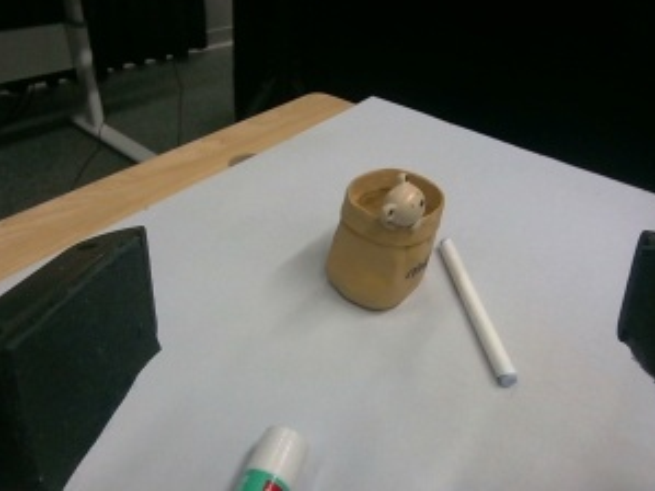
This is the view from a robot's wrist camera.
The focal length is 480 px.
Discarding the one that sits higher in the picture, which of the white stick @ x=474, y=312 or the green-and-white glue stick @ x=272, y=463 is kept?
the green-and-white glue stick
Which would a tape measure from the camera show a bigger reading for, the white stick @ x=474, y=312 or the green-and-white glue stick @ x=272, y=463?
the white stick
If this photo were printed on thin paper and held up to a light, would the white stick @ x=474, y=312 look to the right or left of the green-and-white glue stick @ x=272, y=463 when seen from the back?
left
Suppose a fan blew on the white stick @ x=474, y=312 from the side that faces the centre of the picture. Which way would it get pushed, right or left?
right
If you spun the picture half a turn, which of the green-and-white glue stick @ x=272, y=463 or the white stick @ x=474, y=312 would sit lower in the frame?
the white stick
